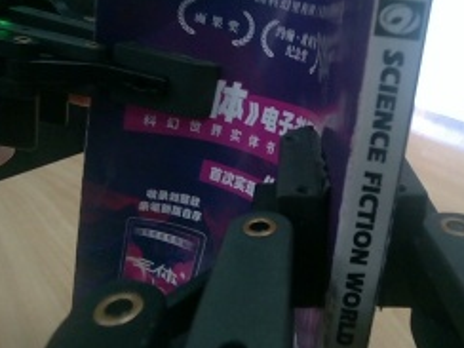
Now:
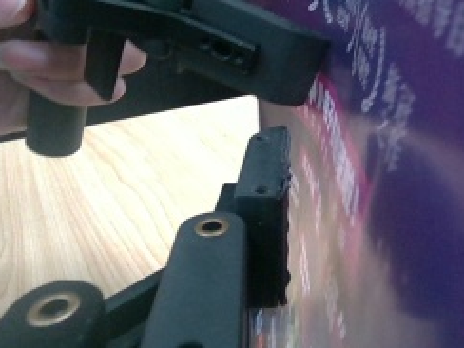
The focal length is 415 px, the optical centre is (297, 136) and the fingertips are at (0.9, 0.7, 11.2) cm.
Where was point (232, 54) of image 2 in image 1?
[148, 86]
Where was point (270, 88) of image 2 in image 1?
[182, 106]
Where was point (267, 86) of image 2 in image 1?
[179, 105]
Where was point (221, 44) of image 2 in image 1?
[140, 81]
